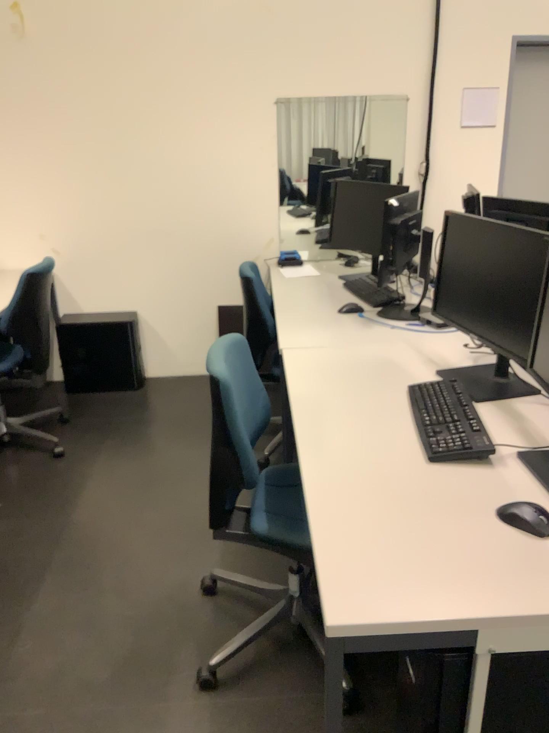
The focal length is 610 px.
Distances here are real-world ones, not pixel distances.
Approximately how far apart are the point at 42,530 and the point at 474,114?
320 cm

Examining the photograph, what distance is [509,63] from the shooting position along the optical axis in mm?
3676

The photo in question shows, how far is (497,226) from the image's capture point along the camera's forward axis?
69.7 inches

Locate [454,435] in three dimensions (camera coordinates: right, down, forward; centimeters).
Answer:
(47, 20, 160)

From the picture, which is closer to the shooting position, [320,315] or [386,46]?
[320,315]

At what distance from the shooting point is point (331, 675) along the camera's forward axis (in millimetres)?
1086

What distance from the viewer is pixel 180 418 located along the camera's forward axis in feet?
11.4

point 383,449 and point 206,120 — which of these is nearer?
point 383,449

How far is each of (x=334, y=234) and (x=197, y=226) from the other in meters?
0.86

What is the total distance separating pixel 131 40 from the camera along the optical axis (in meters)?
3.38

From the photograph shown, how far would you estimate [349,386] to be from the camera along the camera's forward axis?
1967 mm

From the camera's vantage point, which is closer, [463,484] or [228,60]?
[463,484]

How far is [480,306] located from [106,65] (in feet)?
8.68

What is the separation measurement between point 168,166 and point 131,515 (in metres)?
2.07

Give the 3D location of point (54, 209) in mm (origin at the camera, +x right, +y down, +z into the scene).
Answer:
(-1309, -892, 3672)

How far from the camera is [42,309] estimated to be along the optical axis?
290cm

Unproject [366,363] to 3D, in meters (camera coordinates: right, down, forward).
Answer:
(0.33, 0.02, 2.16)

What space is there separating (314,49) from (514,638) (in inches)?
128

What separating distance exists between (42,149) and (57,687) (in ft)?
9.45

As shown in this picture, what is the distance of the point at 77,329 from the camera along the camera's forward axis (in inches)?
146

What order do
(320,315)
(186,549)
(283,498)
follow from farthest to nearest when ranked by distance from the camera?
(320,315), (186,549), (283,498)

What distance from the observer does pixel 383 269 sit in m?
3.27

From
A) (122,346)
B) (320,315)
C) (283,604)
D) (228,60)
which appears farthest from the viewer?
(122,346)
